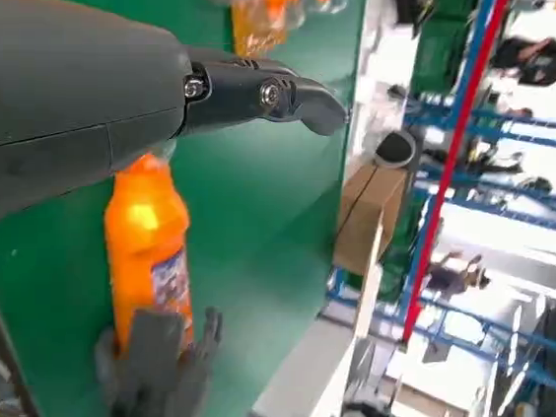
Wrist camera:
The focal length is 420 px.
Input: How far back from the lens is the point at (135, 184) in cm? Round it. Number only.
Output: 38
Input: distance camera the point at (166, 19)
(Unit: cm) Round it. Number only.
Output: 40
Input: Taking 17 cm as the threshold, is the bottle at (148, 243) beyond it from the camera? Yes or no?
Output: Yes.
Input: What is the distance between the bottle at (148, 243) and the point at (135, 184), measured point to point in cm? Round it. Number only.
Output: 6
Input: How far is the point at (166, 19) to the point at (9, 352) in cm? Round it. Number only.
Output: 34
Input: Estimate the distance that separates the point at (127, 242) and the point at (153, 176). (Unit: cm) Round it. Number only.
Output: 7
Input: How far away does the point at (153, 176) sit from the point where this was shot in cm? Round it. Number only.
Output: 39
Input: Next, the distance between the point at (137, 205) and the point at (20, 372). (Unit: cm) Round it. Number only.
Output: 18
